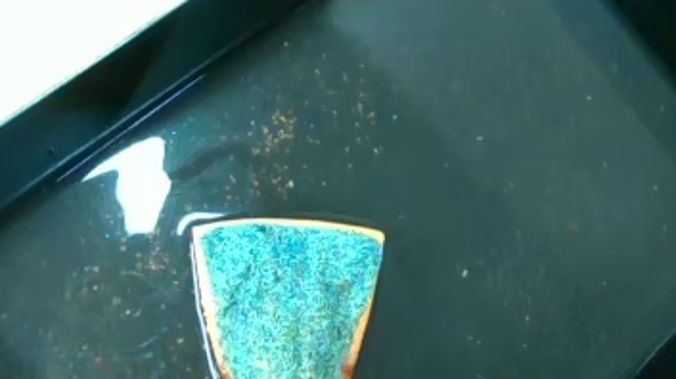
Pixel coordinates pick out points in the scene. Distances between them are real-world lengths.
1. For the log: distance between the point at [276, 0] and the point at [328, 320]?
10.4 centimeters.
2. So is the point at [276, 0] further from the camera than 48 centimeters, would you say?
No.
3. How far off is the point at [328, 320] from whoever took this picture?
16.5 centimeters.
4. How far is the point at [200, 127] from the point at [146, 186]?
2.5 centimeters.
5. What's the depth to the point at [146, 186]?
19.7 centimeters.
